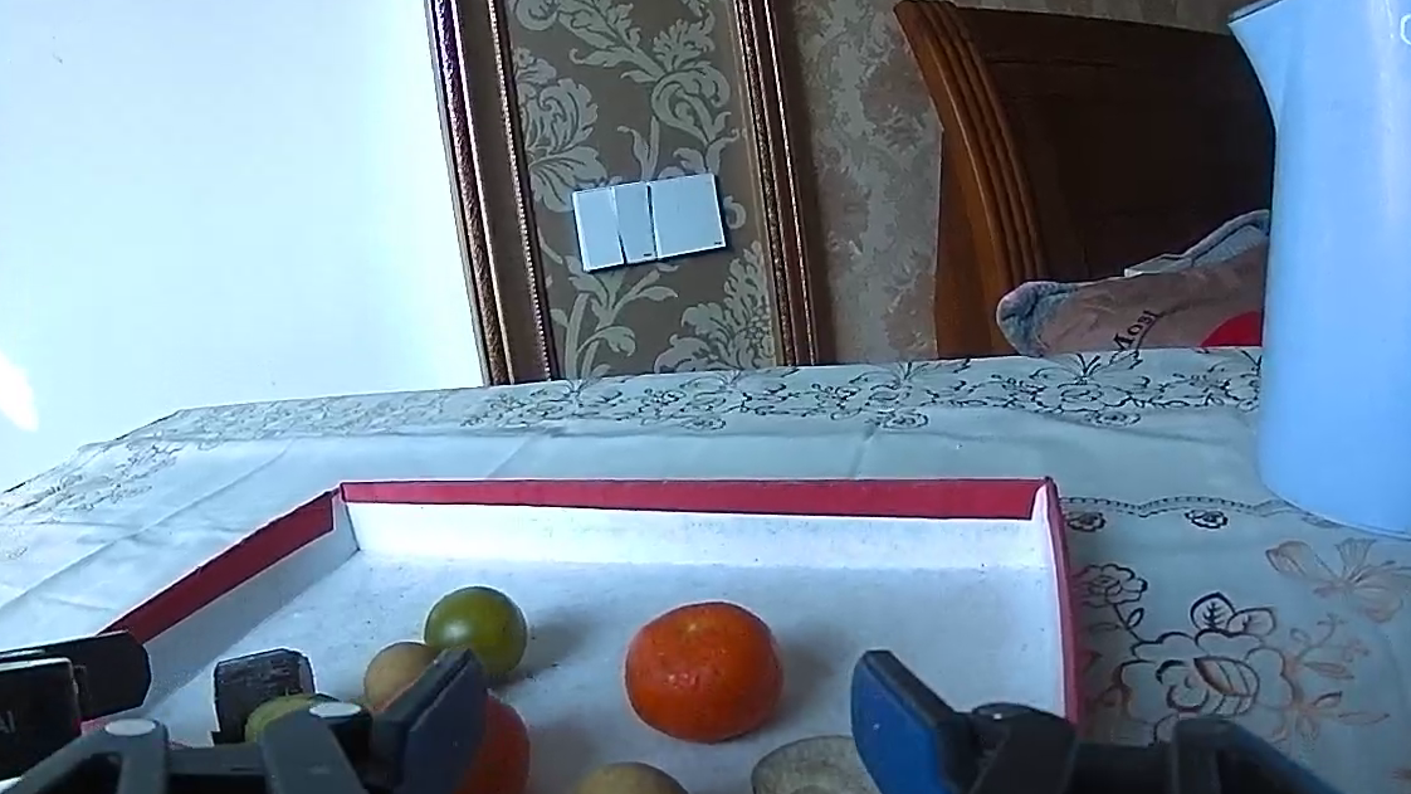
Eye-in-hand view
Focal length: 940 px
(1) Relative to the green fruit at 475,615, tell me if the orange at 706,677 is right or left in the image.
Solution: right
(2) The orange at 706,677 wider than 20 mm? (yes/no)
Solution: yes
